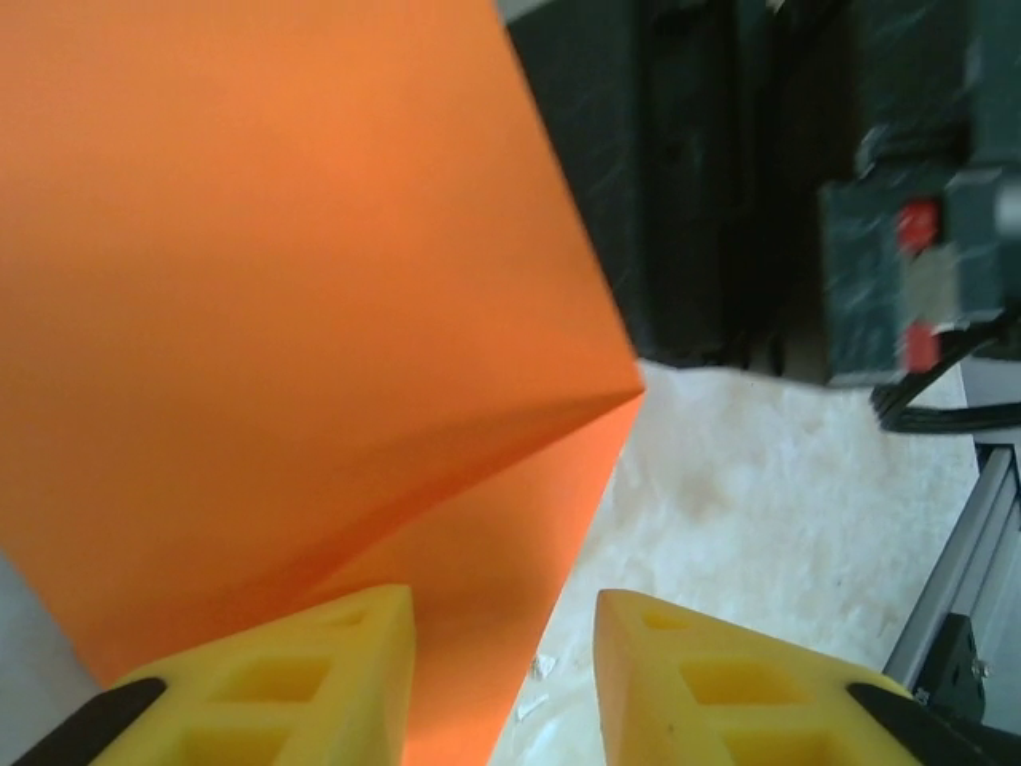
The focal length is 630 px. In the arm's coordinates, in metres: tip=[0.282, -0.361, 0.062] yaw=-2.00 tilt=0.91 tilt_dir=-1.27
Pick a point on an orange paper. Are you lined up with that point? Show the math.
Orange paper: at (316, 355)
Where the gripper would land if lowered vertically: (491, 613)
Offset right in the image ≈ -0.027 m
Offset up in the image ≈ 0.037 m
Image right, in the arm's axes = (cos(yaw), sin(yaw)) = (cos(-2.00), sin(-2.00)) = (-0.416, -0.909)
Image up, in the arm's axes = (-sin(yaw), cos(yaw)) = (0.909, -0.416)
Move = offset right × image right + offset up × image up = -0.027 × (-0.416, -0.909) + 0.037 × (0.909, -0.416) = (0.045, 0.009) m
Goal = tip + move = (0.282, -0.361) + (0.045, 0.009) = (0.327, -0.352) m
Length of the move = √(0.045² + 0.009²) = 0.046 m
Lined up (within 0.02 m)? 0.046 ≥ 0.02, so no
